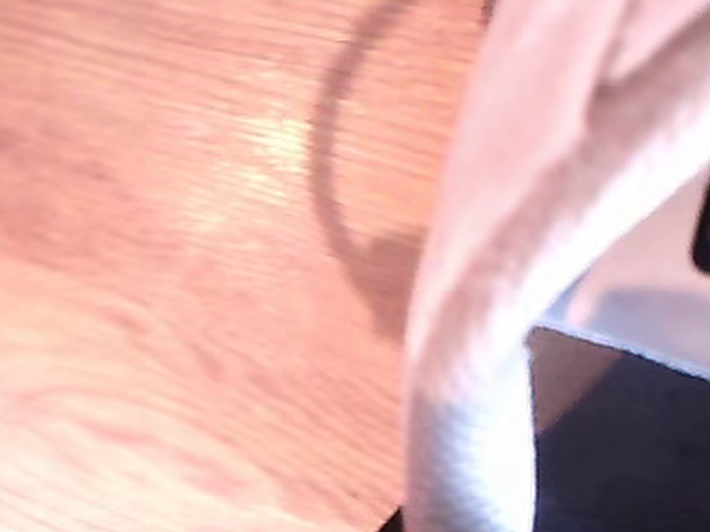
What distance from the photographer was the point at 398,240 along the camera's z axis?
0.16 metres

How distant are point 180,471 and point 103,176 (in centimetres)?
5.8

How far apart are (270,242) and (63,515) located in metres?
0.08

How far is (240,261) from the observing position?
172 mm

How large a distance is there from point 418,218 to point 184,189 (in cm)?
4.1

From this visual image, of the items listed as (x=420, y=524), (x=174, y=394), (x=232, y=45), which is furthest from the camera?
(x=174, y=394)

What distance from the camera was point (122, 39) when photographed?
0.544 feet

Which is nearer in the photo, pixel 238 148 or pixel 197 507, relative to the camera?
pixel 238 148

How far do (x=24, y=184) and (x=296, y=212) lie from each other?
50mm

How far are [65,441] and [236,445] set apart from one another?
3.5cm

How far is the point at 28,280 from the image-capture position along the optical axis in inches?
7.24

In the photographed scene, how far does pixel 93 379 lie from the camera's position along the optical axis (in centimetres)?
18.7

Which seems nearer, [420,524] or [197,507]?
[420,524]

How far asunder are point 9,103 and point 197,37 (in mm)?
37

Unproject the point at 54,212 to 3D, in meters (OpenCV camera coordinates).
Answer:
(-0.053, -0.009, 0.178)

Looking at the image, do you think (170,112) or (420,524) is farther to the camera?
(170,112)

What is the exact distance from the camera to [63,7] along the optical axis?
167mm

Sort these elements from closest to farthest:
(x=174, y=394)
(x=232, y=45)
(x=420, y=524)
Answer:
(x=420, y=524) < (x=232, y=45) < (x=174, y=394)

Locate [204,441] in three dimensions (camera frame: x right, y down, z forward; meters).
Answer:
(-0.028, 0.033, 0.185)

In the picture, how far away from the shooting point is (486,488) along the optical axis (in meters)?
0.08

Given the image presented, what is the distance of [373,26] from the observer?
0.15 meters

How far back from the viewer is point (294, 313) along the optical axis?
17.2 centimetres

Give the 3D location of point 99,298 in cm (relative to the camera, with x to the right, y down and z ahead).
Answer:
(-4.6, 0.6, 18.1)
